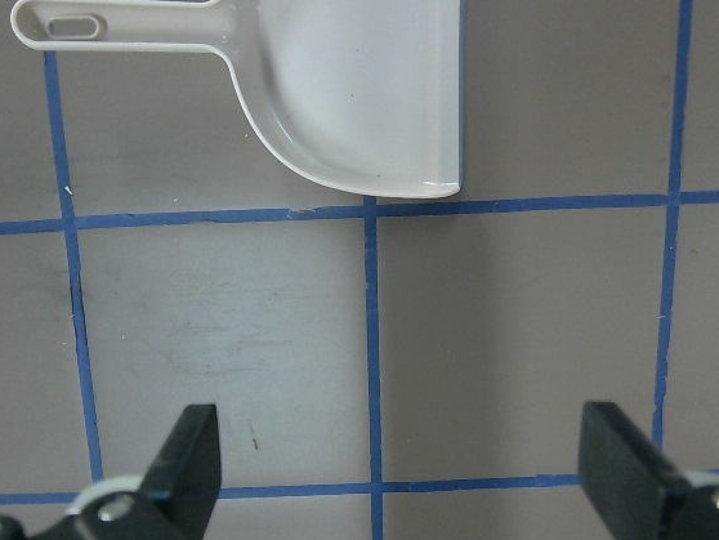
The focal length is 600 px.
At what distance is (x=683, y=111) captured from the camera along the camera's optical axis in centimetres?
46.5

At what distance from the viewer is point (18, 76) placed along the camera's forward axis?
0.46 m

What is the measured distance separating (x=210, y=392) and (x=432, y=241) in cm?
22.1

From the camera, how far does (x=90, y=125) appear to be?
18.32 inches

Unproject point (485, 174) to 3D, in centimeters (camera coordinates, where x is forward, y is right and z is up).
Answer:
(47.2, 9.8, 7.4)

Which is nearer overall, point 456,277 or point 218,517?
point 456,277

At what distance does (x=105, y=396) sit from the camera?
1.644ft

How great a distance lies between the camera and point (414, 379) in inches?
19.68

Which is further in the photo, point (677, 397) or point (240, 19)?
point (677, 397)

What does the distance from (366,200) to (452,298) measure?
10.5 centimetres

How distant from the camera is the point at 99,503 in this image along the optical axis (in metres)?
0.10

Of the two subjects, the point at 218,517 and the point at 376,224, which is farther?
the point at 218,517

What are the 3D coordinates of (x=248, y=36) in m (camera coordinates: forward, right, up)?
(0.453, -0.084, 0.175)

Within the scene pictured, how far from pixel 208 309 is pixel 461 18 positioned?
29.9cm

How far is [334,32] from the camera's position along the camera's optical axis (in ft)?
1.48

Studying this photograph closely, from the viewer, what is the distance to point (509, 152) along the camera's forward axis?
47.0 centimetres

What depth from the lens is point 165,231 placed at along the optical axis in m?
0.48

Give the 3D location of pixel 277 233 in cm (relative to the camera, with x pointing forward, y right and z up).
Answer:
(48.0, -6.5, 2.9)

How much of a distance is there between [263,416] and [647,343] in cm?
32.3

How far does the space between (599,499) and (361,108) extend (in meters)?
0.38

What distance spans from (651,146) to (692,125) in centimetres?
3.5
